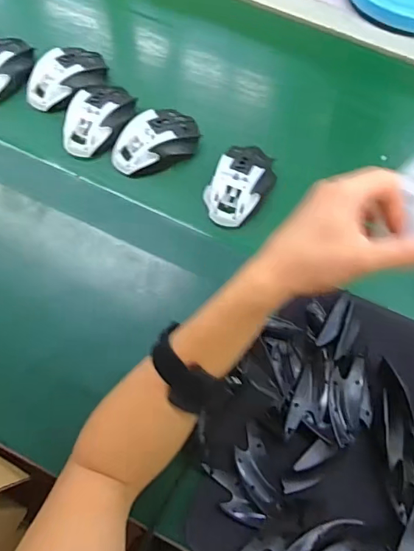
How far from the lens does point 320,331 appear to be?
0.471 m

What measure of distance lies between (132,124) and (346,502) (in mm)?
483

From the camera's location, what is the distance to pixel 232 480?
1.414ft

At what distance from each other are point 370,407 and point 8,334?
0.398m

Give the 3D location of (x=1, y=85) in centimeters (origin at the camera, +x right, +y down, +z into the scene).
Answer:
(-27.0, -25.1, 61.9)

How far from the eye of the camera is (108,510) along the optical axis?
0.326 metres

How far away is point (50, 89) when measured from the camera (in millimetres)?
610

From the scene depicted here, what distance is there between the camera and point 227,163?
546mm

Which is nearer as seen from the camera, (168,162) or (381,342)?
(381,342)

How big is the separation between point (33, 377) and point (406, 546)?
1.311ft

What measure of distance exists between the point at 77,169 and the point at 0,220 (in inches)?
4.36

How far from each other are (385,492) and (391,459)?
0.112 ft

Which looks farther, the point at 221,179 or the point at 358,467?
the point at 221,179

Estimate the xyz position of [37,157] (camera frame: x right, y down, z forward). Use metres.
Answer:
(-0.215, -0.150, 0.593)

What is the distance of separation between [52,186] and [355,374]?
1.357 ft

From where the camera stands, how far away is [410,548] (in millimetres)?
399

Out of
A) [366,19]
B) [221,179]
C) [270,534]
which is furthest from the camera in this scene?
[366,19]

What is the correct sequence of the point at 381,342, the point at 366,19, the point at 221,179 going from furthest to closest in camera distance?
the point at 366,19, the point at 221,179, the point at 381,342

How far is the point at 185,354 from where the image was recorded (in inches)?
13.48

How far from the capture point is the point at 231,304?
13.06 inches

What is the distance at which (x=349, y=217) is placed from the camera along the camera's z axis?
309mm

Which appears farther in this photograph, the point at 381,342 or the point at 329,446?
the point at 381,342

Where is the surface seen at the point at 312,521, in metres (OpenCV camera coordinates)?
(0.097, 0.226, 0.413)
